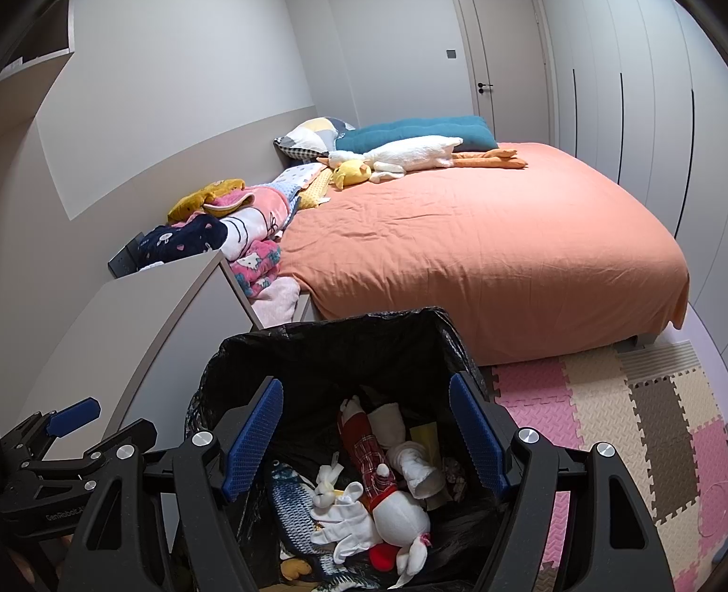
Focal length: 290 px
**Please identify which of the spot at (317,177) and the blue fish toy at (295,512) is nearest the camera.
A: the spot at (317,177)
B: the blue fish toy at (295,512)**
B

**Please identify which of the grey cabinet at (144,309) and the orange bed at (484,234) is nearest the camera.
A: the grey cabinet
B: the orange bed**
A

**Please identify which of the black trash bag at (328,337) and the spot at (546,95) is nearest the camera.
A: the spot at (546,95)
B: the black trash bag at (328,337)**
B

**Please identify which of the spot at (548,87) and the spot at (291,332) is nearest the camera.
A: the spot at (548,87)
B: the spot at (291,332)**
B

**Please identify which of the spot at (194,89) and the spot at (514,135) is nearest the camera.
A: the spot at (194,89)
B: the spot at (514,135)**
A

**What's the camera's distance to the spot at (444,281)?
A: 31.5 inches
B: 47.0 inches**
A

